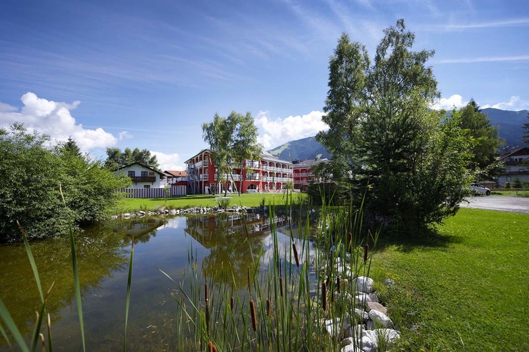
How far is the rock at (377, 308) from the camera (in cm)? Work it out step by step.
Edges: (366, 304), (387, 310)
True span ~ 34.8 cm
Apparent span = sqrt((387 - 366)**2 + (310 - 304)**2) = 22 px
Focal length ~ 260 px
Depth = focal length * true span / apparent span = 260 * 34.8 / 22 = 411.3 cm
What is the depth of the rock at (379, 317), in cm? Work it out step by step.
Edges: (368, 314), (393, 324)
True span ~ 40.3 cm
Apparent span = sqrt((393 - 368)**2 + (324 - 314)**2) = 27 px
Depth = focal length * true span / apparent span = 260 * 40.3 / 27 = 388.1 cm
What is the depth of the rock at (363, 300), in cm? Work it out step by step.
Edges: (355, 299), (371, 299)
True span ~ 27.9 cm
Apparent span = 371 - 355 = 16 px
Depth = focal length * true span / apparent span = 260 * 27.9 / 16 = 453.4 cm
